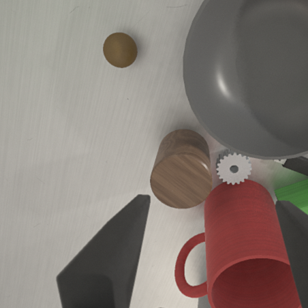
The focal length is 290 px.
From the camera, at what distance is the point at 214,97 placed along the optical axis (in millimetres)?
259

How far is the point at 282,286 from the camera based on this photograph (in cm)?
25.1

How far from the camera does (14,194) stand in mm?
355

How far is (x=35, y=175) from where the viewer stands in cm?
34.1

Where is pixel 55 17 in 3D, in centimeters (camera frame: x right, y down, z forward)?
(-8.6, -12.0, 26.9)

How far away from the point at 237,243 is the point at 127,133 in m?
0.153

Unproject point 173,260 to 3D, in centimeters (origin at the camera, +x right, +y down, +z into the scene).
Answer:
(2.5, 13.4, 36.8)

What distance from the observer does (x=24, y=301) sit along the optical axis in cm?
42.9

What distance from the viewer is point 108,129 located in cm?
30.6

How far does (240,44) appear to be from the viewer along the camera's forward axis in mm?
251

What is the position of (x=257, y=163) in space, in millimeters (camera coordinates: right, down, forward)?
(109, 10, 299)

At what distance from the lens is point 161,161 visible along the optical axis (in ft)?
0.792

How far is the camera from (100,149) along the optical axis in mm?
317
